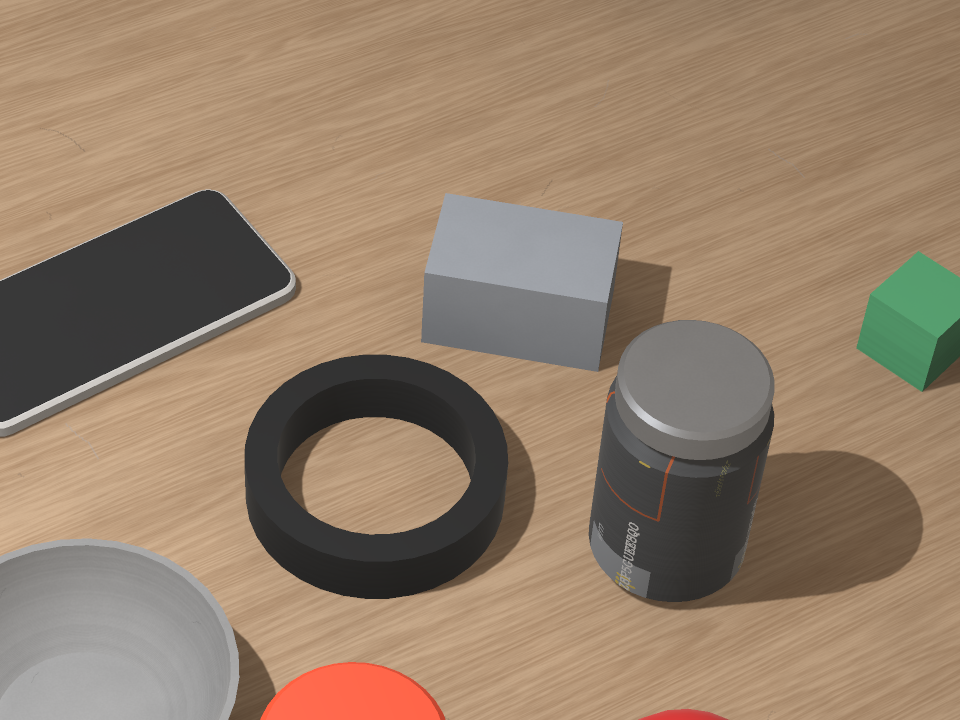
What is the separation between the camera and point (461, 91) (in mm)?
1098

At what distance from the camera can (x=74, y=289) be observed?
99.7 cm

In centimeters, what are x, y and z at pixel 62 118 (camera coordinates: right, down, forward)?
(-18.5, -10.7, 107.4)

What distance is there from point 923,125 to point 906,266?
0.417 feet

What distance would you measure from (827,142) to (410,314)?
0.216 meters

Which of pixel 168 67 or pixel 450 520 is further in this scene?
pixel 168 67

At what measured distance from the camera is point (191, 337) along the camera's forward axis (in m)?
0.985

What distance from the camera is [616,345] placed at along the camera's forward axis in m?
1.003

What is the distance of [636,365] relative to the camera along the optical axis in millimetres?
861

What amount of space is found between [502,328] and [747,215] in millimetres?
139

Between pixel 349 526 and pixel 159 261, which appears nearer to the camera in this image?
pixel 349 526

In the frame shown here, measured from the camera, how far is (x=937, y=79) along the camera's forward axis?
1.119 metres

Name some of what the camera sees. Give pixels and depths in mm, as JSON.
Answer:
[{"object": "jar", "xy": [681, 460], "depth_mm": 855}]

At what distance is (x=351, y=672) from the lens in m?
0.738

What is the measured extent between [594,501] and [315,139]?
0.249m

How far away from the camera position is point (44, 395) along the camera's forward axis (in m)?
0.960

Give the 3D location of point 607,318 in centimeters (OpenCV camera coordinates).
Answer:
(5.2, -1.7, 99.9)
